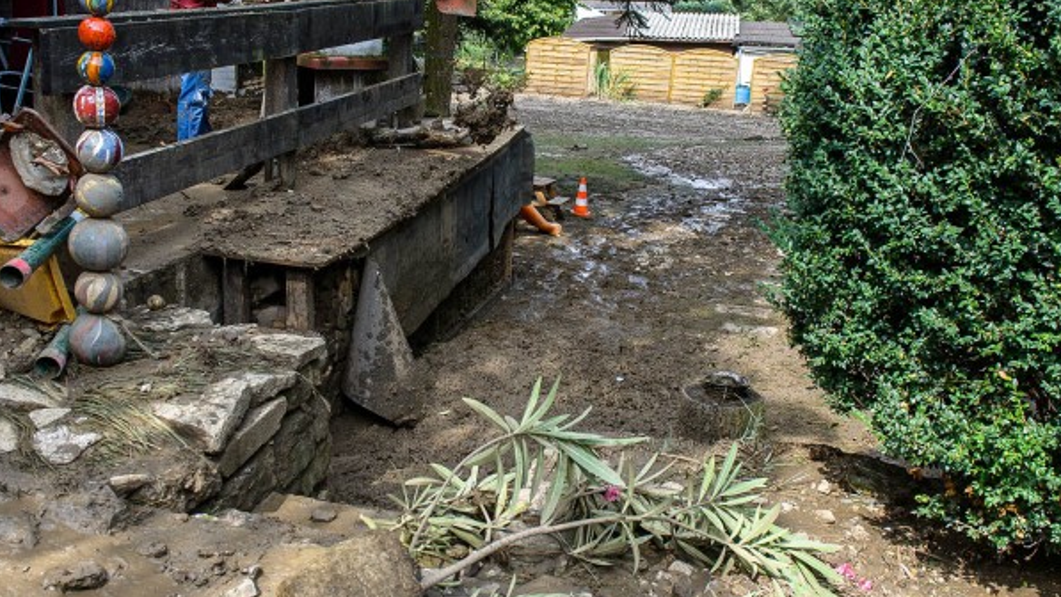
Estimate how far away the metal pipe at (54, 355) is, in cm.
415.6
